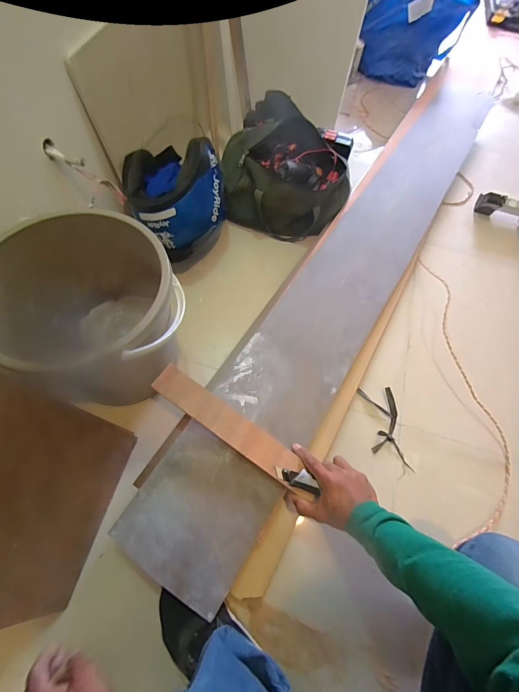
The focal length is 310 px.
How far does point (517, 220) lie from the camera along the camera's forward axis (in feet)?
3.29

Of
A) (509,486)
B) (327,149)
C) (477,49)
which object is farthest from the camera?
(477,49)

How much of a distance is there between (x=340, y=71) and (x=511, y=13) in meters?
1.57

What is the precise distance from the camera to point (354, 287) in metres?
0.75

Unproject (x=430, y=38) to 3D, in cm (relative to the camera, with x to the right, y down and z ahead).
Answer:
(70.1, -125.8, 127.3)

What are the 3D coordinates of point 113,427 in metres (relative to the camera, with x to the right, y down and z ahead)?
(-0.274, 0.153, 0.584)

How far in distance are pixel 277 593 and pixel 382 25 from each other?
1901mm

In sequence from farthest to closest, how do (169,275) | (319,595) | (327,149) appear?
(327,149) > (319,595) > (169,275)

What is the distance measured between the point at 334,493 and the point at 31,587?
48.8 cm

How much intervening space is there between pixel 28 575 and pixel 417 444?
74.7 cm

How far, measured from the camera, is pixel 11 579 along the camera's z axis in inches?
17.26

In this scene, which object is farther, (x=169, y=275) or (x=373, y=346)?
(x=373, y=346)

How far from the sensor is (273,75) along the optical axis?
95.1cm

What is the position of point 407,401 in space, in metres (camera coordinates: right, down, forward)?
(0.349, 0.131, 0.732)

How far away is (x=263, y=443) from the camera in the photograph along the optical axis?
0.57m

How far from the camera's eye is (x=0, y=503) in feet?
1.32

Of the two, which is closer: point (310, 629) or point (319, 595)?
point (310, 629)

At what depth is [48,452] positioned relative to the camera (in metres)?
0.47

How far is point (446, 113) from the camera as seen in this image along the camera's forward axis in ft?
3.75

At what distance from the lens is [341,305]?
2.374 feet

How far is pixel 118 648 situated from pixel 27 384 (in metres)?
0.51

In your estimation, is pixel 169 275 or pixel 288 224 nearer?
pixel 169 275

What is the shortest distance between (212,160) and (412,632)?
1038 millimetres
